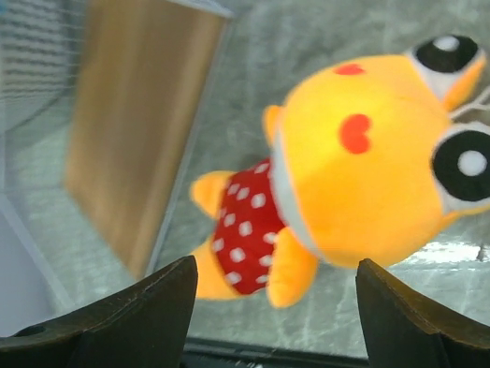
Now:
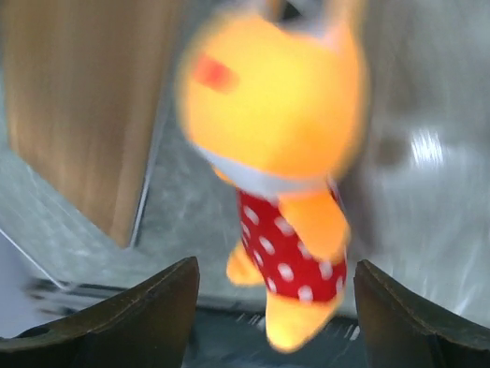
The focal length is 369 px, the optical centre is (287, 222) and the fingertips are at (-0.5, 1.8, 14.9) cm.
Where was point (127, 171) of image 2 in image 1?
[151, 206]
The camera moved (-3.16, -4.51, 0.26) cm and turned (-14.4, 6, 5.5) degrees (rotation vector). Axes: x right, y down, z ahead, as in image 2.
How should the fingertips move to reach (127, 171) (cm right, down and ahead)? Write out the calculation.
Same point in image 1: (151, 206)
Lens distortion: small
With the camera's turn undone = (151, 206) rotated by (14.4, -6, -5.5) degrees = (93, 124)
Disparity in y = 124 − 171 = -47 px
Pixels from centre = 124 − 222 = -98 px
Depth = (focal length × move down − pixels from centre × move ahead) ÷ disparity = (369 × (-4.51) − (-98) × 0.26) ÷ (-47) = (-1664.19 − (-25.48)) ÷ (-47) = -1638.71 ÷ (-47) = 34.9 cm
Right of the camera ≈ -15.3 cm
Down from the camera ≈ -4.8 cm
Offset = (right, down, depth) − fingertips = (-15.3, -4.8, 34.9) − (-0.5, 1.8, 14.9) = (-14.8, -6.6, 20.0) cm
Between the fingers? no
